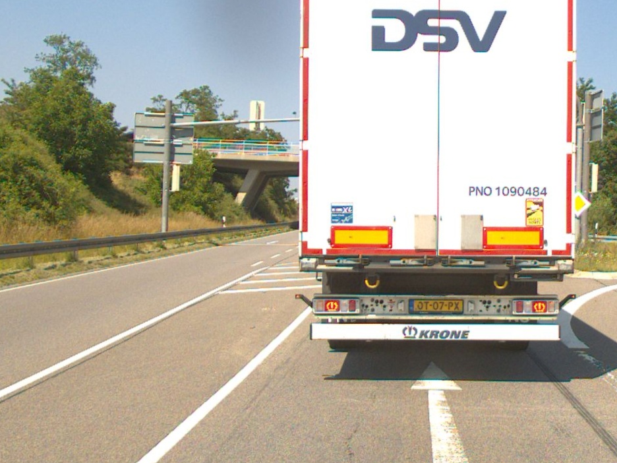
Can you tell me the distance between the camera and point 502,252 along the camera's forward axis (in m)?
9.70

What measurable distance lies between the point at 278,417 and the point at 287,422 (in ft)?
0.50

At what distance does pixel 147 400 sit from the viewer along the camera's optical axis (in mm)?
9155

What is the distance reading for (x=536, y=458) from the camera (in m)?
6.79

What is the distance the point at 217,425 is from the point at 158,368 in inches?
122

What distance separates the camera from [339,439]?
7.42m

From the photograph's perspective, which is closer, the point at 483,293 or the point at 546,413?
the point at 546,413

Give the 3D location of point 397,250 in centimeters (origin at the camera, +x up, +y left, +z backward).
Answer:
(-16, -82, -975)

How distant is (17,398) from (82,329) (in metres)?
5.63

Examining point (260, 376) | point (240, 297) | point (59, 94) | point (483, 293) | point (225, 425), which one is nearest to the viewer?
point (225, 425)

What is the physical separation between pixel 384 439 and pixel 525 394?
2.27 metres

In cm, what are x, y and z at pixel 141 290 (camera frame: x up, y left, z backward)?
(-115, 338, -2239)

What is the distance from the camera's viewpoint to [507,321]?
12063mm

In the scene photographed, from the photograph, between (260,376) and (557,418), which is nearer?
(557,418)

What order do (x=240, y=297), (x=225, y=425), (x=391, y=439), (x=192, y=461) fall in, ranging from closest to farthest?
1. (x=192, y=461)
2. (x=391, y=439)
3. (x=225, y=425)
4. (x=240, y=297)

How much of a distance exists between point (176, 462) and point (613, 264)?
74.7 feet

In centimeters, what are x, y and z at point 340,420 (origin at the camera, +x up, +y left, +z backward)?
(-138, -25, -818)

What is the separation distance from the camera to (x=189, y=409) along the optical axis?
8.69 m

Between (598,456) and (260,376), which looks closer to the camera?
(598,456)

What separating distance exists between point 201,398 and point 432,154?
9.96 ft

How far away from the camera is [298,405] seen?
8.80 meters

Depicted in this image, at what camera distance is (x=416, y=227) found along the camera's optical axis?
1010cm

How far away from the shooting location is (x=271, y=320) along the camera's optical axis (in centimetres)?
1582
